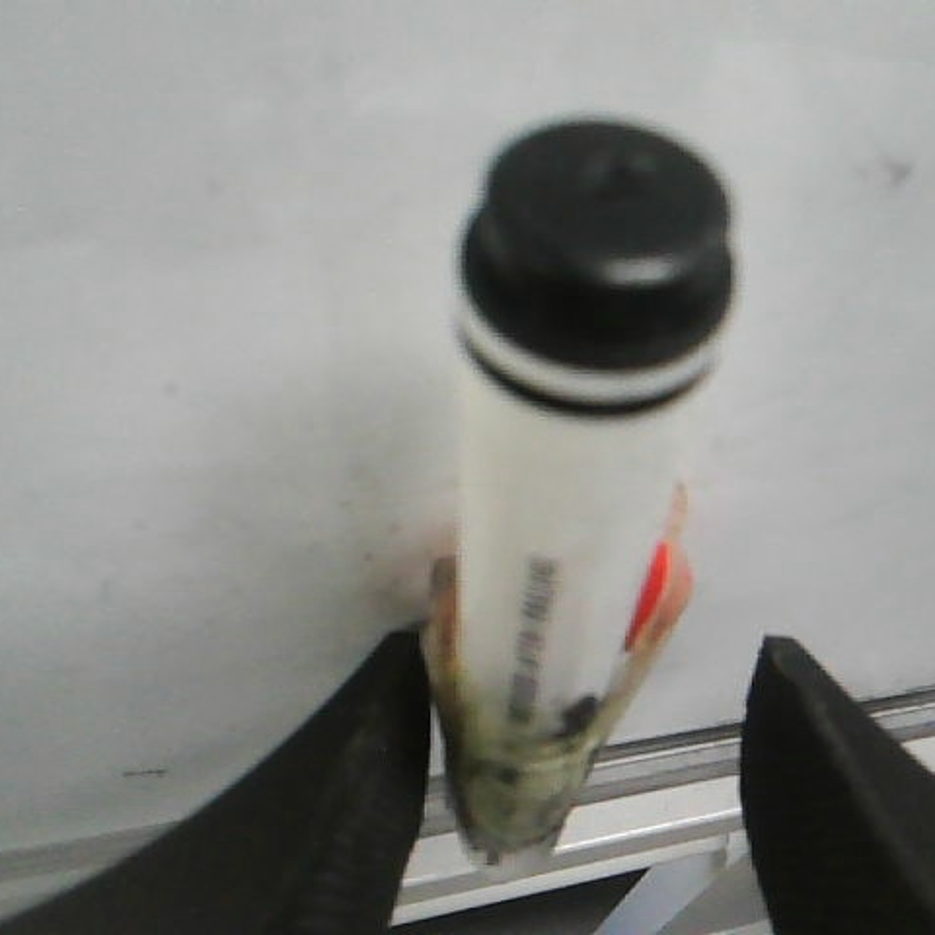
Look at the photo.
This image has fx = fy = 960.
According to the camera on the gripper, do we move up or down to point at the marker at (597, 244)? Up.
